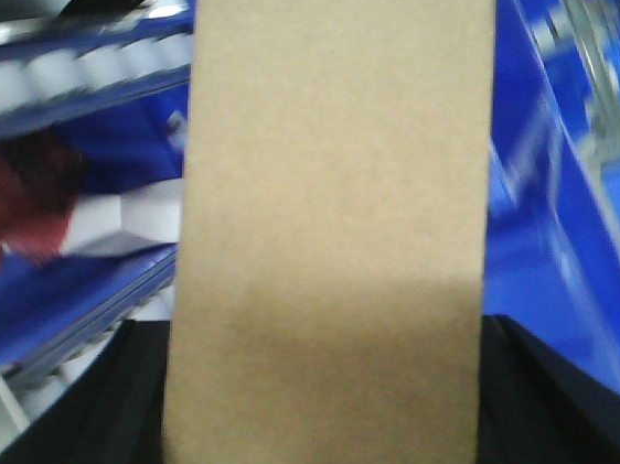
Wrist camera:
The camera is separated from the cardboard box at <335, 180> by 9.2 cm.
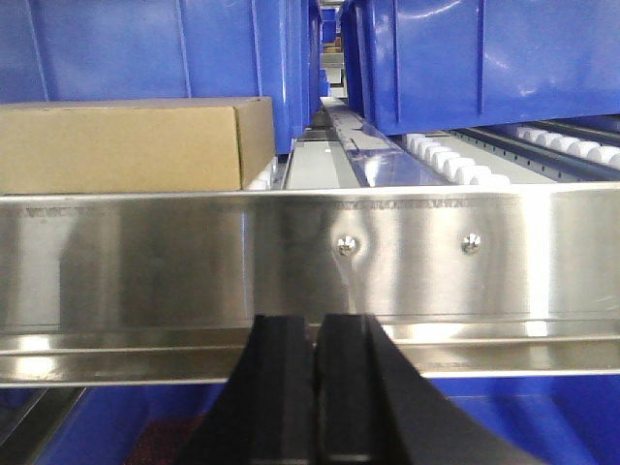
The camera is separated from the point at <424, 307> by 22.3 cm.
